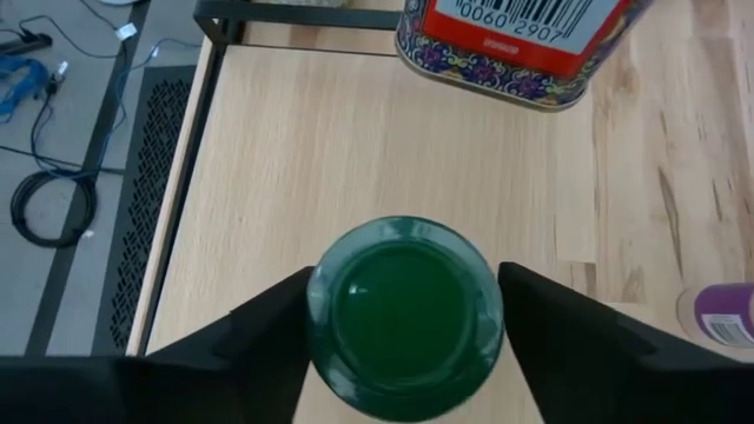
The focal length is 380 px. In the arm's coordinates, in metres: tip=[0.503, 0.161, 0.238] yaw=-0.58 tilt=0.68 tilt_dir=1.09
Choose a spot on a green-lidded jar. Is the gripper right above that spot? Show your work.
Green-lidded jar: pixel (407, 328)
Where the gripper would land: (415, 282)
Error right in the picture ≈ -0.001 m
Error up in the picture ≈ -0.014 m
Picture right, in the arm's axes = (cos(yaw), sin(yaw)) = (cos(-0.58), sin(-0.58)) = (0.836, -0.548)
Picture up, in the arm's axes = (-sin(yaw), cos(yaw)) = (0.548, 0.836)
Move = error right * picture right + error up * picture up = -0.001 * (0.836, -0.548) + (-0.014) * (0.548, 0.836) = (-0.009, -0.011) m
New position = tip + move = (0.503, 0.161) + (-0.009, -0.011) = (0.494, 0.150) m
Length of the move = sqrt((-0.009)^2 + (-0.011)^2) = 0.014 m
Lined up (within 0.02 m)? 0.014 < 0.02, so yes
